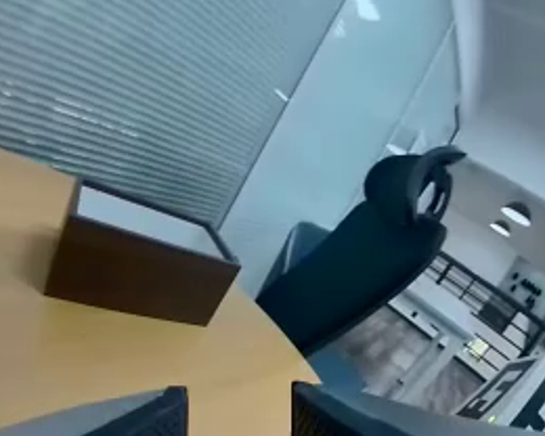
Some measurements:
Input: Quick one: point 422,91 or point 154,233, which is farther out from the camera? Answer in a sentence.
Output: Of the pair point 154,233 and point 422,91, the one farther out is point 422,91.
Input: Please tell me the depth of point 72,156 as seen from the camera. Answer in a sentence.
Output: The photo places point 72,156 at a depth of 662 mm.
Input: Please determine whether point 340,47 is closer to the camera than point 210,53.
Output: No.
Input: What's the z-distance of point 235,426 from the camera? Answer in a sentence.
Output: The depth of point 235,426 is 261 mm.
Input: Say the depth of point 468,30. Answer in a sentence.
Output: Point 468,30 is at a depth of 2086 mm.
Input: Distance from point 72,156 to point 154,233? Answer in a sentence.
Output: The Euclidean distance from point 154,233 to point 72,156 measures 471 mm.
